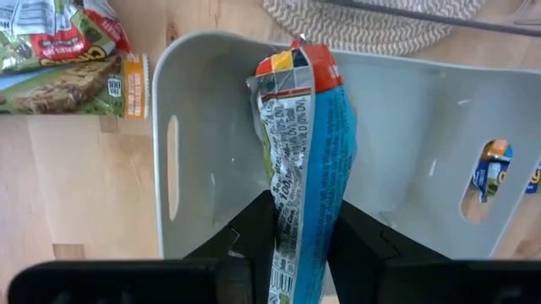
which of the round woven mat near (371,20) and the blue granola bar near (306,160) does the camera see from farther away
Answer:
The round woven mat.
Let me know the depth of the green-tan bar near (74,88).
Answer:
15.3 cm.
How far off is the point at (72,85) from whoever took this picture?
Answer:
15.3 cm.
